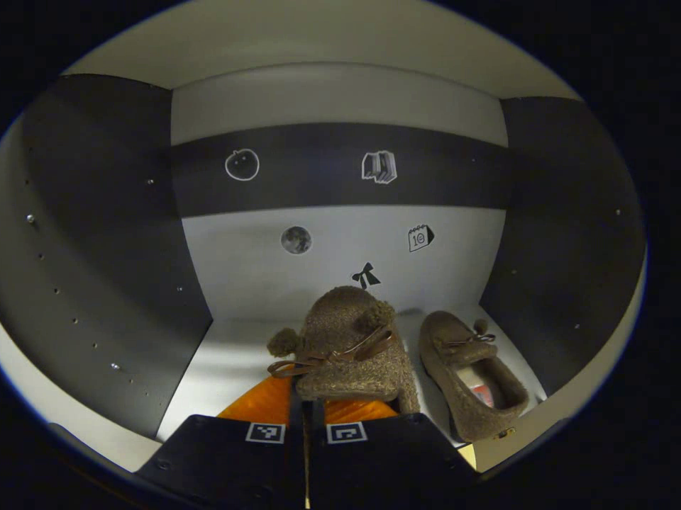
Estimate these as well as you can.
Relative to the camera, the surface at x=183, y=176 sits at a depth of 21 cm.
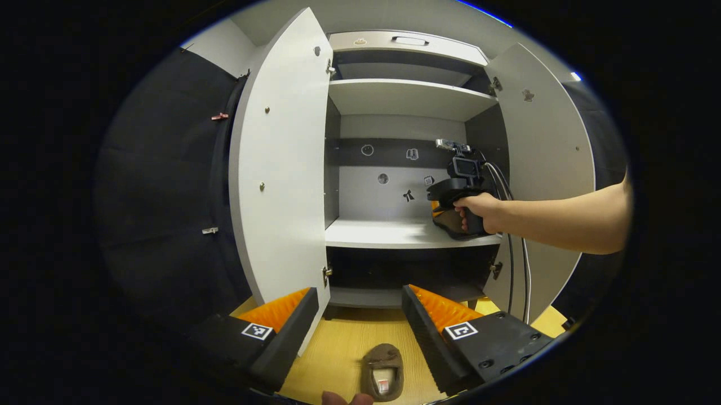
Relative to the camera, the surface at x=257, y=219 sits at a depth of 17 cm.
